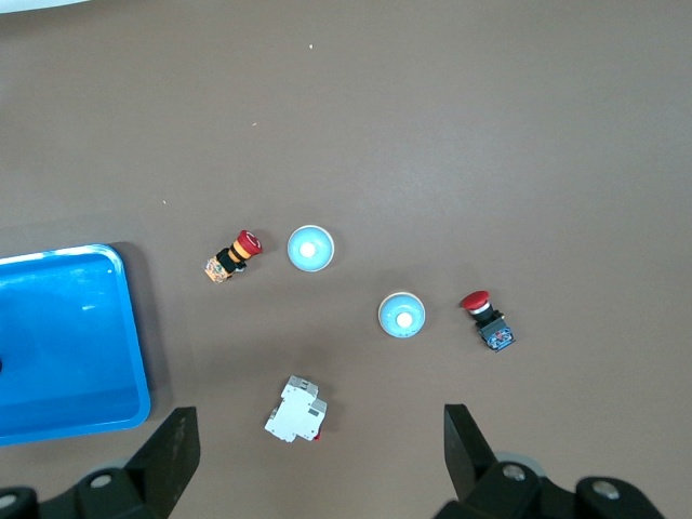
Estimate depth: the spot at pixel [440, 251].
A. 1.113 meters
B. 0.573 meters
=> B. 0.573 meters
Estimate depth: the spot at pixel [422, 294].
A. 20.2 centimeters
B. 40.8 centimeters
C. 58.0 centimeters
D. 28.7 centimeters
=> C. 58.0 centimeters
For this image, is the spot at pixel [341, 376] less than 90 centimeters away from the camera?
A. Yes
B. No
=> A. Yes
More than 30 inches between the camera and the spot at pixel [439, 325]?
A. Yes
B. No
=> B. No
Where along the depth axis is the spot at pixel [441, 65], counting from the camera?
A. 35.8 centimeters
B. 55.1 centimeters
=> B. 55.1 centimeters
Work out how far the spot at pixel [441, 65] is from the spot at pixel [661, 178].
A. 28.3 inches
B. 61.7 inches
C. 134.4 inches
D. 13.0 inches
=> D. 13.0 inches
